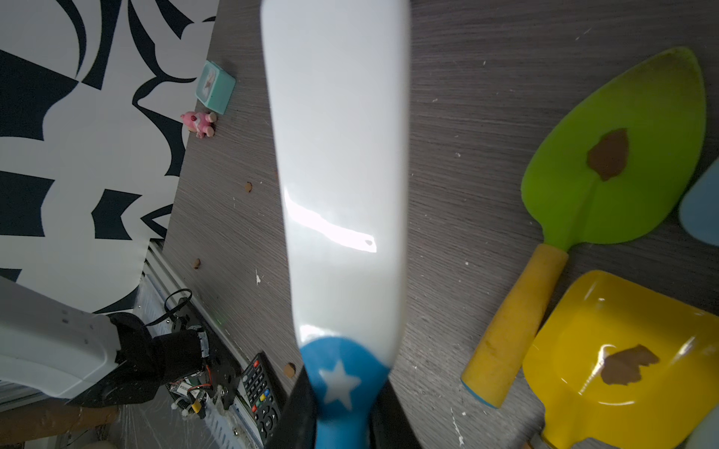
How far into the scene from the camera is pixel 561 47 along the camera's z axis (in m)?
0.174

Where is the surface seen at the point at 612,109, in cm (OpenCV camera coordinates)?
(15.7, -6.4, 14.8)

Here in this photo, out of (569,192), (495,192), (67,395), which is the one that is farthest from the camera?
(67,395)

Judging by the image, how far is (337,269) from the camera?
0.057 metres

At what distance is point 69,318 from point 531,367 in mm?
408

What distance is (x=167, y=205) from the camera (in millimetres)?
555

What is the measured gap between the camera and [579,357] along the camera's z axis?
0.151 metres

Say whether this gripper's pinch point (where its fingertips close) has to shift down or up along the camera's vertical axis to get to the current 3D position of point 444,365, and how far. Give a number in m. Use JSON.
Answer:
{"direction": "down", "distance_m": 0.053}

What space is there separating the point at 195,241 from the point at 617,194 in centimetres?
54.0

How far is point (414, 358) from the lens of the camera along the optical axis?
0.215 meters

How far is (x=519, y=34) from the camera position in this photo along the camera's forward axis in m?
0.188

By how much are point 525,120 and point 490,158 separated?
0.032 meters

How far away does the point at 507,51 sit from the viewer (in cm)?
19.2

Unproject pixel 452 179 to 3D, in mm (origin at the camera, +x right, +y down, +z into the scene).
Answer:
(88, -36, 208)

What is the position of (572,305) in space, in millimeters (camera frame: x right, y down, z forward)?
(132, 43, 146)

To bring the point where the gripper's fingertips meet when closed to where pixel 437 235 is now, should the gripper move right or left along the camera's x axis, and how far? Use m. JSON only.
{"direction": "right", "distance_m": 0.076}

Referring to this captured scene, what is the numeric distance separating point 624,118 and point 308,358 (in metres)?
0.211

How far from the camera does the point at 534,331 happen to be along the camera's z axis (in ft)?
0.510

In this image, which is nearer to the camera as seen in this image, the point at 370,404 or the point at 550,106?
the point at 370,404

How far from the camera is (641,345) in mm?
135

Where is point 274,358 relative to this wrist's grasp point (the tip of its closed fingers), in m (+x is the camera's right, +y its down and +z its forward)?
(-0.090, 0.103, 0.218)

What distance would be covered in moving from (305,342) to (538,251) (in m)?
0.168

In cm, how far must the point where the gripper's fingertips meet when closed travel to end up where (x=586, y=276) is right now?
14.4

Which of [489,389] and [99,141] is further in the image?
[99,141]

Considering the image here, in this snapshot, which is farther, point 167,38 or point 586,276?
point 167,38

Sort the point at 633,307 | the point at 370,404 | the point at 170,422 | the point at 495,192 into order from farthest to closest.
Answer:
the point at 170,422 > the point at 495,192 > the point at 633,307 > the point at 370,404

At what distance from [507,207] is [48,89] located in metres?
0.641
